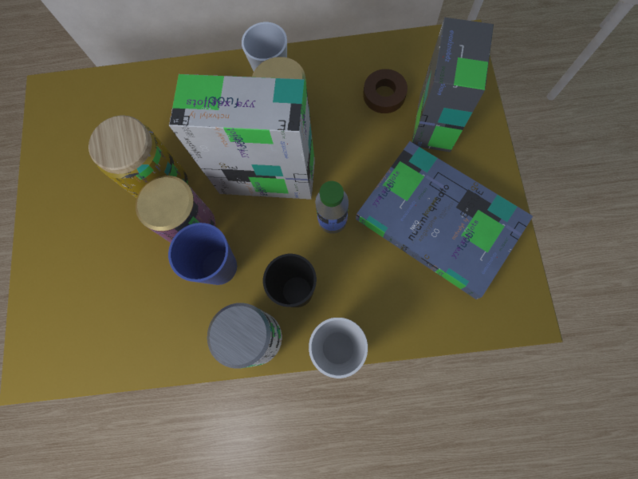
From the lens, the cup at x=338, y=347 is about 58cm away.
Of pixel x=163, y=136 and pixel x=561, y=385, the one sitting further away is pixel x=561, y=385.
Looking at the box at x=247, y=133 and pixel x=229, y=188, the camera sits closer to the box at x=247, y=133.
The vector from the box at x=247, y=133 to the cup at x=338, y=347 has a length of 31cm.
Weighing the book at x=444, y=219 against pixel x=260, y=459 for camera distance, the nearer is the book at x=444, y=219.
